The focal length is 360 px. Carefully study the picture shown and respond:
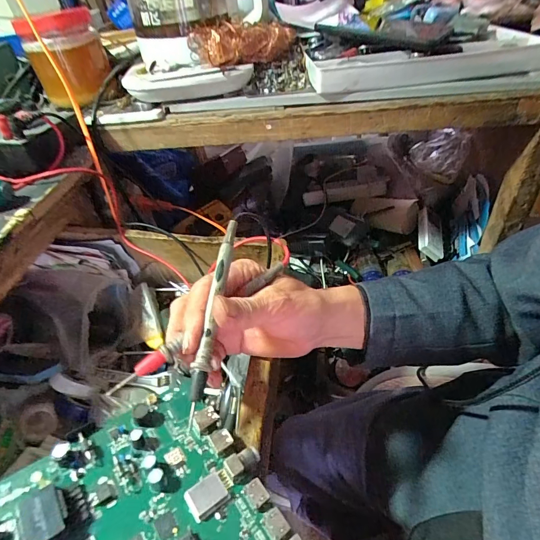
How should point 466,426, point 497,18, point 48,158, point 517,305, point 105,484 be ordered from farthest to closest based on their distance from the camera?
1. point 497,18
2. point 48,158
3. point 466,426
4. point 517,305
5. point 105,484

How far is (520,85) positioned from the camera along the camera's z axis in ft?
1.313

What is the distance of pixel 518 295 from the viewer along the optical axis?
30.7 centimetres

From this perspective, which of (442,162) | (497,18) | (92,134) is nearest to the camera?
(92,134)

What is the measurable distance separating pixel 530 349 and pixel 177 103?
47.5 centimetres

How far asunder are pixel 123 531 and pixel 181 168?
0.759m

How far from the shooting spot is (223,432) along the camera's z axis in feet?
0.862

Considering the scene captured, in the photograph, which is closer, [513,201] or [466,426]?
[466,426]

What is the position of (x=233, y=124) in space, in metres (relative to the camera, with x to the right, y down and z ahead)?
(-0.046, -0.181, 0.444)

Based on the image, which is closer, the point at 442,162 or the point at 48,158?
the point at 48,158

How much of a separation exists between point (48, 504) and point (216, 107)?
42.2cm

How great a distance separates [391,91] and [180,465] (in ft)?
1.424

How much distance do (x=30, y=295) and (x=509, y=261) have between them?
516 mm

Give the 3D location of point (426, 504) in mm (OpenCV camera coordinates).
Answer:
(144, 217, 330)

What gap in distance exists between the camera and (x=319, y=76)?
411 mm

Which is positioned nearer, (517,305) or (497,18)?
(517,305)

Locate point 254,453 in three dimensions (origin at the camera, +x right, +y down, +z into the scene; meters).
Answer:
(-0.011, 0.129, 0.251)

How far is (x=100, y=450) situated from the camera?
0.834ft

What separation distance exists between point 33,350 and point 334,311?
33.0cm

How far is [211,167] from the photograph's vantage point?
2.829 feet

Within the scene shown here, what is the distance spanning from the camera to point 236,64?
0.444 meters

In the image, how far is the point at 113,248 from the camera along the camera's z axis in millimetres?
445

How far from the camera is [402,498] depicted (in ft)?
1.169
